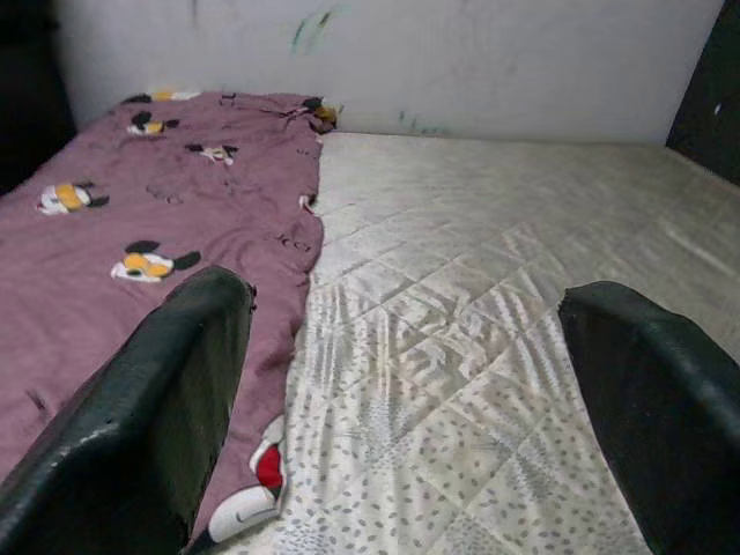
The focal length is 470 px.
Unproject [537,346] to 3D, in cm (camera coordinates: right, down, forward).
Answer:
(23.9, 10.4, 67.2)

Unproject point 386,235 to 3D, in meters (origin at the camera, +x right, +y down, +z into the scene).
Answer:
(0.033, -0.073, 0.916)

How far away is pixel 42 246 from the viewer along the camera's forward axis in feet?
2.607

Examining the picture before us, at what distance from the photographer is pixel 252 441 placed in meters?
0.483

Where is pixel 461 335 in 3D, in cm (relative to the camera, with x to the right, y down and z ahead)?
(13.3, 9.1, 68.3)

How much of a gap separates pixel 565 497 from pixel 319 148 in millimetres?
1030

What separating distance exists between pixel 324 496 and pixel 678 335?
0.460m

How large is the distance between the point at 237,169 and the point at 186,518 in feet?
3.548

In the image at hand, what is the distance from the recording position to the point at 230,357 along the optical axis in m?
0.086

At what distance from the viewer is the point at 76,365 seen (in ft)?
1.867

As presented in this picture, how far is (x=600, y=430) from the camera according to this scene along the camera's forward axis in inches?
3.49

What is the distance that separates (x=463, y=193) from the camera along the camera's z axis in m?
1.104

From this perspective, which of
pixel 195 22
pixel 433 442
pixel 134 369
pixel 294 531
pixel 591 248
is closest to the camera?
pixel 134 369

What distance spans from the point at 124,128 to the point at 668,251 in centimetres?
130.1

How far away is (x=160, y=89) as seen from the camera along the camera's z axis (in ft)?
4.483

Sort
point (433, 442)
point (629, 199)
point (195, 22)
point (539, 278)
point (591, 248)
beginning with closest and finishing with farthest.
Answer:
point (433, 442), point (539, 278), point (591, 248), point (629, 199), point (195, 22)

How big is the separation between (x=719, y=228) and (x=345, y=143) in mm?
932

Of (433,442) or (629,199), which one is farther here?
(629,199)

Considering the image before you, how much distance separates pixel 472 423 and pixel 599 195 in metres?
0.820

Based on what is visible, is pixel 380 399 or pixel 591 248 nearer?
pixel 380 399

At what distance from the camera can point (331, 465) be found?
497 millimetres

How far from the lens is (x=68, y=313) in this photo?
0.650 meters
